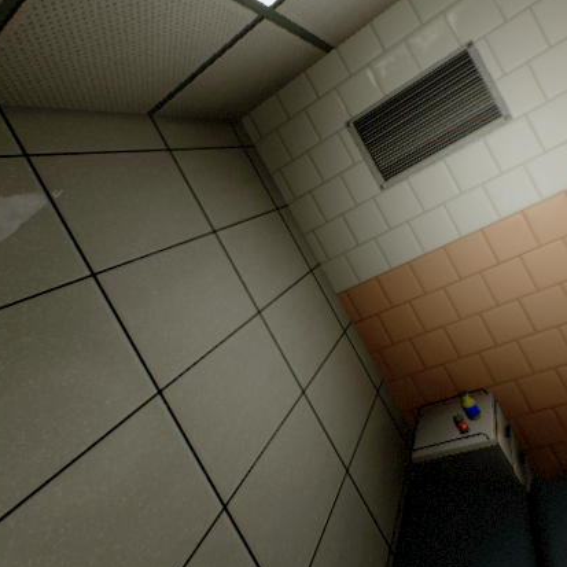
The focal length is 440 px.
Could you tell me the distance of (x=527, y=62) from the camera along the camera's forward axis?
7.69 feet

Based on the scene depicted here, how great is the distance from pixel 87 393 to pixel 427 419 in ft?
7.57

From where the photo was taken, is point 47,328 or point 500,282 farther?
point 500,282

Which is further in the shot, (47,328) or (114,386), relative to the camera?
(114,386)

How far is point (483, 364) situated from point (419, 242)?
36.7 inches

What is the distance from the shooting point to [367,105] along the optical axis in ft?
9.01

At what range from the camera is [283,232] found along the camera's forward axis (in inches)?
116

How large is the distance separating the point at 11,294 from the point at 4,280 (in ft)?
0.15

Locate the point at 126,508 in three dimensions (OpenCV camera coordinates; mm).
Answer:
(-470, 672, 1384)

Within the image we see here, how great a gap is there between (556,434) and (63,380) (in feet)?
9.78

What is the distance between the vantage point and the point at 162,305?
5.95 feet

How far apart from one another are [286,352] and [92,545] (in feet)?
4.28

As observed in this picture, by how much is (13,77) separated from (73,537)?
143 cm

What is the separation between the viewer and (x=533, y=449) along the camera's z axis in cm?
301

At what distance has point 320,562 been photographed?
6.49 feet

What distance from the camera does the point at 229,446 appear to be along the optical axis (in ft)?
5.95

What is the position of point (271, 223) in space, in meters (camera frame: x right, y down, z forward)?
(-0.08, -0.40, 2.86)

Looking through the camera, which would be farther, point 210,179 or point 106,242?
point 210,179

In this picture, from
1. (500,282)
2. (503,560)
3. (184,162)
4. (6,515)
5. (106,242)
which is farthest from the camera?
(500,282)

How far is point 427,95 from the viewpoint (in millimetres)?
2582

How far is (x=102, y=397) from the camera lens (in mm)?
1453

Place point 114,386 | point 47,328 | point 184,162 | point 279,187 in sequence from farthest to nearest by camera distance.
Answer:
point 279,187, point 184,162, point 114,386, point 47,328

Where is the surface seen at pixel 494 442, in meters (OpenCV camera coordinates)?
(1.17, 0.87, 2.47)
